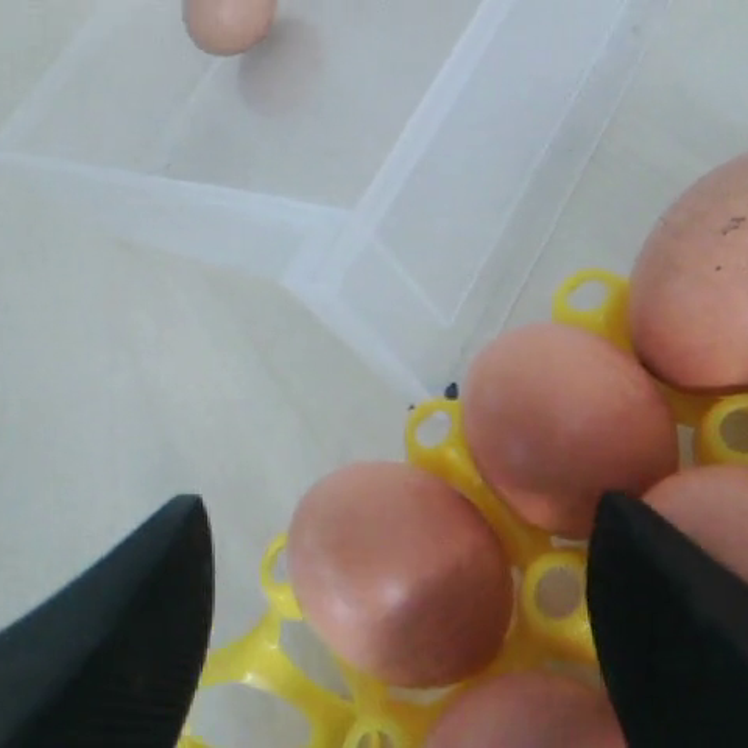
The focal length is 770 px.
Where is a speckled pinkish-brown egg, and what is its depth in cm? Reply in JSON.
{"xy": [399, 569], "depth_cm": 15.0}
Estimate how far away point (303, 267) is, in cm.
20.6
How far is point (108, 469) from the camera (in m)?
0.303
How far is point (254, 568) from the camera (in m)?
0.246
